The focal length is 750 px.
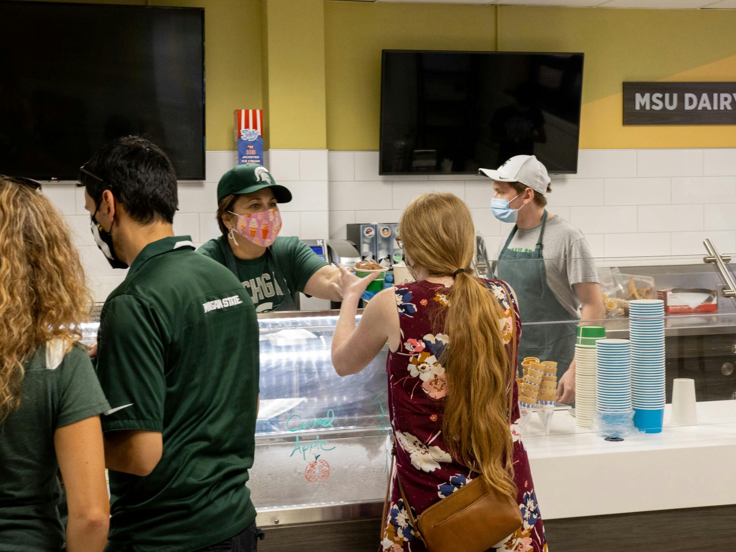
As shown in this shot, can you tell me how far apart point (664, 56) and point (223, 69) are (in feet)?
10.3

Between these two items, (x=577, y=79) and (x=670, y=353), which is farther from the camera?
(x=577, y=79)

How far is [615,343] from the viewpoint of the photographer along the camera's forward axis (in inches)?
91.4

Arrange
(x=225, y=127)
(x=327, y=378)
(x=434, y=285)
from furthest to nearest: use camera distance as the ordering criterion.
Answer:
(x=225, y=127) > (x=327, y=378) > (x=434, y=285)

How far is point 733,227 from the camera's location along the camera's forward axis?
5583 millimetres

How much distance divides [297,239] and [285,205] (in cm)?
208

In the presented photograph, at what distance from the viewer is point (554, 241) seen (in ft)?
9.61

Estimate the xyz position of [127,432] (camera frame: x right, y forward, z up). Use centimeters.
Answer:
(-39, 122, -26)

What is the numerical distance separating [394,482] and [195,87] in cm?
356

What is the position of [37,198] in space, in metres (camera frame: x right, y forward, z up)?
(-0.53, 1.18, 0.12)

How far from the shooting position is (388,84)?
4.93m

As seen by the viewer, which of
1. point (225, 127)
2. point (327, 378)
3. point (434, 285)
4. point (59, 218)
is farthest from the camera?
point (225, 127)

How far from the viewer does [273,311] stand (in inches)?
98.0

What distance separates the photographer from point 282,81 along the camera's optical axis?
15.4 ft

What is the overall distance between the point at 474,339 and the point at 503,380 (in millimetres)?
133

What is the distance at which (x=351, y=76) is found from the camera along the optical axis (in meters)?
5.03

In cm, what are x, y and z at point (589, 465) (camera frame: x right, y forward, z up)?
(65, 221, -56)

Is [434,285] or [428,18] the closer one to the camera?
[434,285]

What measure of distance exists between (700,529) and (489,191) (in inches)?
128

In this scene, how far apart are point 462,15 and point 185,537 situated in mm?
4583

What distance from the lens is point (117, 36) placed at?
450 cm

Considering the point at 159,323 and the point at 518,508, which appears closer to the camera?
the point at 159,323

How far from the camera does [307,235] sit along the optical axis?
481cm
